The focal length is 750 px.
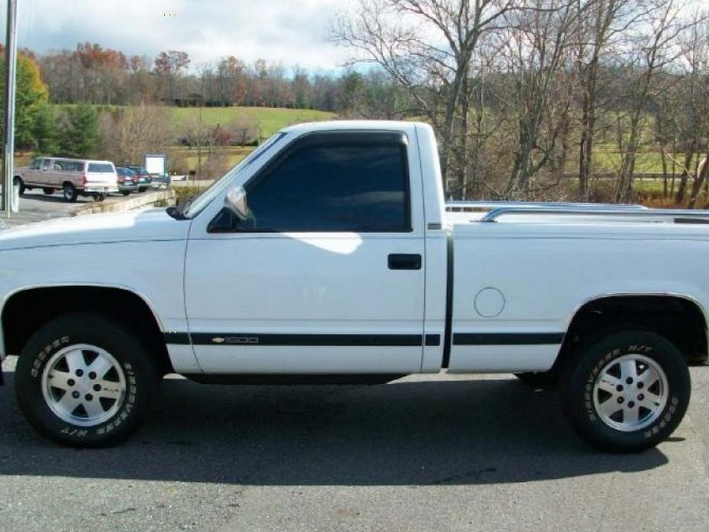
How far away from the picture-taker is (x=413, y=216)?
4.54 m

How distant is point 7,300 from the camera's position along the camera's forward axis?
4.63m

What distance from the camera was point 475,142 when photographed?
2075 cm

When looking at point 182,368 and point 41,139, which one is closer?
point 182,368

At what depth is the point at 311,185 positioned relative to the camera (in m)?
4.63

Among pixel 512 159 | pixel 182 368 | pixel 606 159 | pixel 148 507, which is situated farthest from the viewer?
pixel 606 159

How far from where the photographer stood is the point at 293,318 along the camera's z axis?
4.50 metres

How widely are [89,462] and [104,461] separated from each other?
0.08 m

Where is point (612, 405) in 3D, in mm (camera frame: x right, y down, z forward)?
(1650, 894, 4742)

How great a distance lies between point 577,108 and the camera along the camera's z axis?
20.7m

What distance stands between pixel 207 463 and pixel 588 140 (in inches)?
788

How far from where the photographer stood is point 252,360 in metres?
4.57

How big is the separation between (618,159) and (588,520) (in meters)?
24.0

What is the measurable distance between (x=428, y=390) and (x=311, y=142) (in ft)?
8.21

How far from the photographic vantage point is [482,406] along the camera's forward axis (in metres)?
5.80

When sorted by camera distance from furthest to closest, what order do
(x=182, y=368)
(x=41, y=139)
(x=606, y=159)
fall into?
(x=41, y=139), (x=606, y=159), (x=182, y=368)

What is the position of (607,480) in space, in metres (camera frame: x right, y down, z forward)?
(1.51, 1.28, 4.40)

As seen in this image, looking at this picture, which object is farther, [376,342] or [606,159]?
[606,159]

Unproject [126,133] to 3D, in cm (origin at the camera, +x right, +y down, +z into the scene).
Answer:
(-1979, -1148, 6591)

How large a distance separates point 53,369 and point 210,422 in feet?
3.77

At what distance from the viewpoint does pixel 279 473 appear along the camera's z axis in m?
4.42

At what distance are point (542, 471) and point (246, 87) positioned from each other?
104 feet
